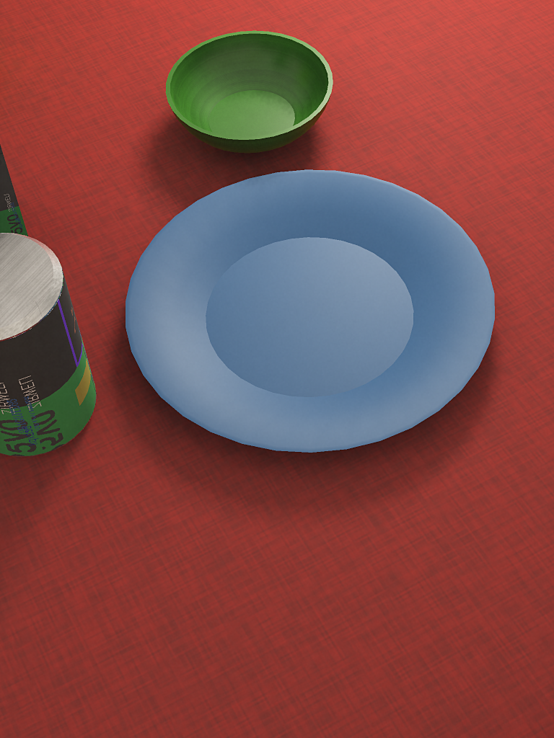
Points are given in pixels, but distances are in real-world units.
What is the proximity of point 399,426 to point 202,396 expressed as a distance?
0.367 feet

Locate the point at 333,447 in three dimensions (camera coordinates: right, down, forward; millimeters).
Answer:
(30, 42, 631)

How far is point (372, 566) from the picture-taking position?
0.607 meters

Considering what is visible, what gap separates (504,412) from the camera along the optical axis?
0.662m

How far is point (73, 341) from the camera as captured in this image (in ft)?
2.028

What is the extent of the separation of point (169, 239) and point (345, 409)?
0.166 meters

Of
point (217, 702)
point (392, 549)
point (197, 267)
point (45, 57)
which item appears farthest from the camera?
point (45, 57)

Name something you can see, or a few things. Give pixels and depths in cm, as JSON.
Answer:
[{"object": "bowl", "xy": [249, 90], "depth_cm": 83.3}]

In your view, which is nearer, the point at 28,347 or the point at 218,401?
the point at 28,347

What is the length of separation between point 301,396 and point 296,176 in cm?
16.6

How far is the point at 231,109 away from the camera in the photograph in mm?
822

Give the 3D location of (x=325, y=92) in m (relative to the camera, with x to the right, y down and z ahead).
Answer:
(0.033, -0.186, 0.792)

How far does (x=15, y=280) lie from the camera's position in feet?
1.935

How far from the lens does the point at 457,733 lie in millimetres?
553

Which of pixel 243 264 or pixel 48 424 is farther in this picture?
pixel 243 264

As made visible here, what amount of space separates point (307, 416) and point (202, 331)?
92 millimetres

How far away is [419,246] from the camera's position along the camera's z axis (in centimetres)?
72.6

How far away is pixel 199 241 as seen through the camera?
2.411 ft
